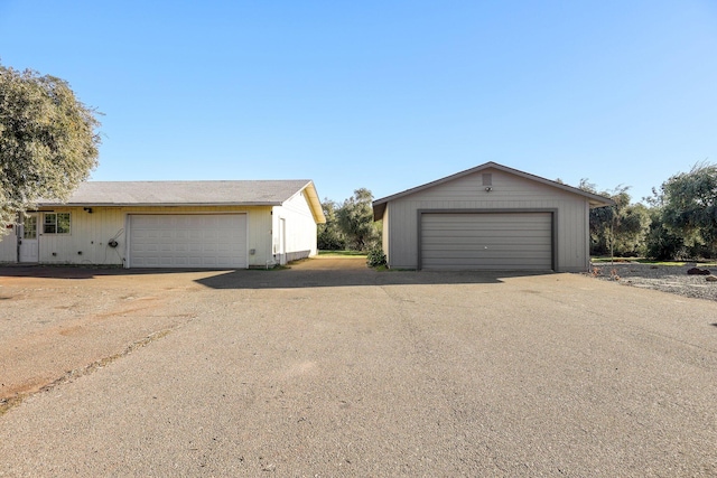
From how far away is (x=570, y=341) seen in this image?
15.1 ft

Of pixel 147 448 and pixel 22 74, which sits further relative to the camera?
pixel 22 74

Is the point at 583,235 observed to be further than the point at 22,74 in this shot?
Yes

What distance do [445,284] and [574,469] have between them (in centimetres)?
789

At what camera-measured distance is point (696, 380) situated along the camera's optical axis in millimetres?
3340

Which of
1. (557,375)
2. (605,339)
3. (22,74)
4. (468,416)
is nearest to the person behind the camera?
(468,416)

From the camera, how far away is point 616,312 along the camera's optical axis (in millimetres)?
6332

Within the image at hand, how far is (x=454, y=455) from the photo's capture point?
2201 millimetres

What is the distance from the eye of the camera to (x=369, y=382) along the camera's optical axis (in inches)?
131

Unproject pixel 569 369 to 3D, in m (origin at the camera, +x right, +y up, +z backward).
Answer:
(2.19, -1.36, -3.63)

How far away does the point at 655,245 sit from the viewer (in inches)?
865

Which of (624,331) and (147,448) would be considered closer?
(147,448)

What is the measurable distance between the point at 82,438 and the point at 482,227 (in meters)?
12.8

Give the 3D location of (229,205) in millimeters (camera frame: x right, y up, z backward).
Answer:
(-5272, 1369, -14266)

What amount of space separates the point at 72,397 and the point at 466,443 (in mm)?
3239

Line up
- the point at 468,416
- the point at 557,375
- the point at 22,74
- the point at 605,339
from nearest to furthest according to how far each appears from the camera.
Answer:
the point at 468,416 < the point at 557,375 < the point at 605,339 < the point at 22,74

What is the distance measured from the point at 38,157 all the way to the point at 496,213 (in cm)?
1367

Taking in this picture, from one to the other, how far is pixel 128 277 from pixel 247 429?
38.1ft

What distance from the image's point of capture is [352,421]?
261 centimetres

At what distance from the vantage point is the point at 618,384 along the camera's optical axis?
326 centimetres

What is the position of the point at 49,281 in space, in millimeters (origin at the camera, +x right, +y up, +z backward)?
(-9284, -1281, -10531)

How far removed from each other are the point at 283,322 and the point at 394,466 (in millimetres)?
3818

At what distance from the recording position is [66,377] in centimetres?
343
